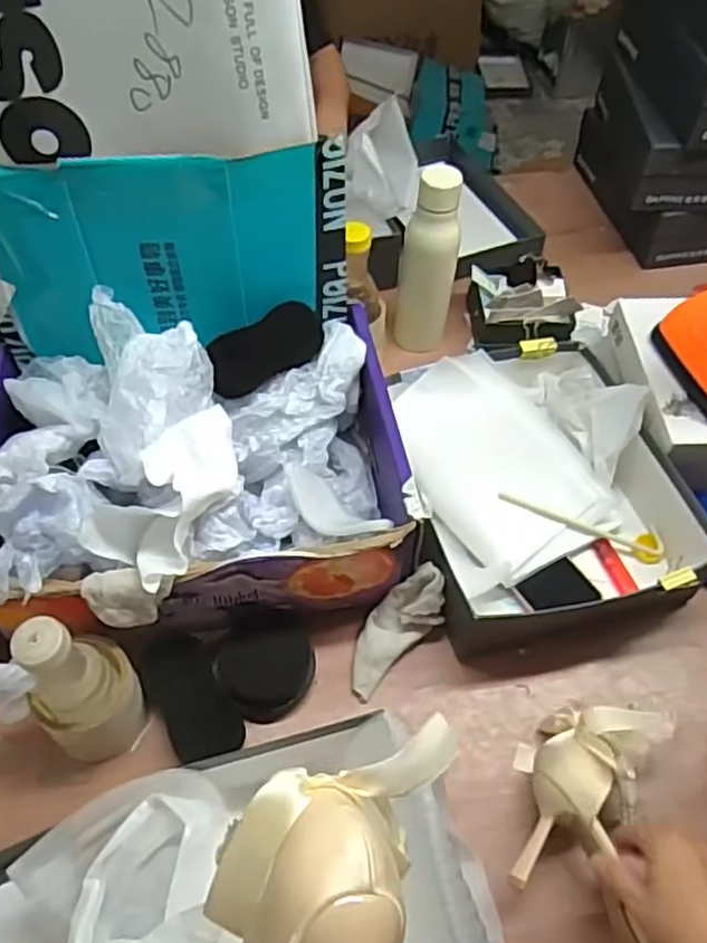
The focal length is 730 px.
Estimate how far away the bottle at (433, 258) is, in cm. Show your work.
Edges: (445, 162), (413, 352)
Physical span: about 23.3 cm
Apparent span = sqrt((445 - 413)^2 + (352 - 162)^2) = 193 px
Distance = focal length * physical span / apparent span = 730 * 23.3 / 193 = 88.1 cm
